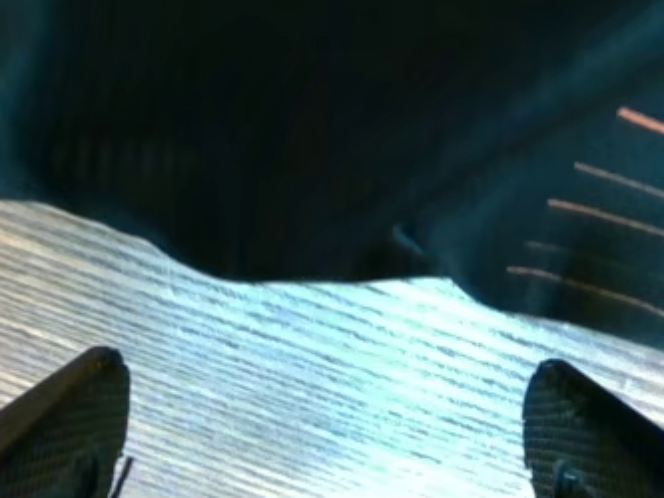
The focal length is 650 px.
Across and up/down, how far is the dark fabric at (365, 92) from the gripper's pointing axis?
6 millimeters right / 41 millimeters up

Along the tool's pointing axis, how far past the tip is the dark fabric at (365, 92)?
About 13 millimeters

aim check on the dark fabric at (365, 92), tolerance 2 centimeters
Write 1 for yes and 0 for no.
0

